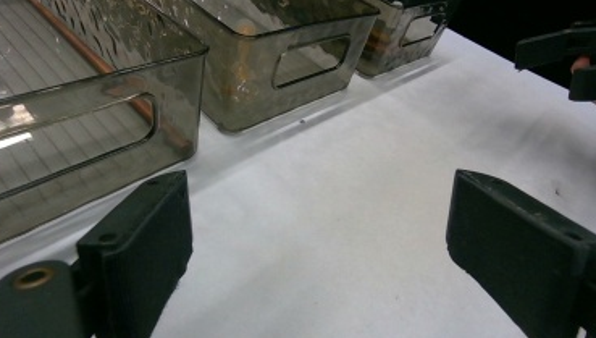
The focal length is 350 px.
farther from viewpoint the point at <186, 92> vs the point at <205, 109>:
point at <205, 109>
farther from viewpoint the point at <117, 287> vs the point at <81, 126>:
point at <81, 126>
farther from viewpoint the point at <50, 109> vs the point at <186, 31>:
point at <186, 31>
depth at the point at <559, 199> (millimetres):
299
